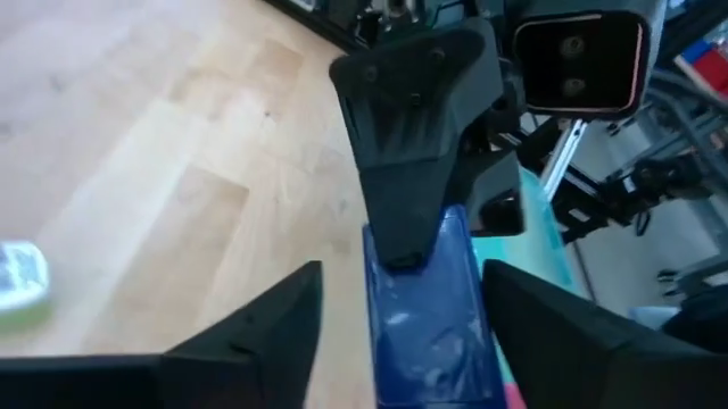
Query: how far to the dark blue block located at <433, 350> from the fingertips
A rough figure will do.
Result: about 0.02 m
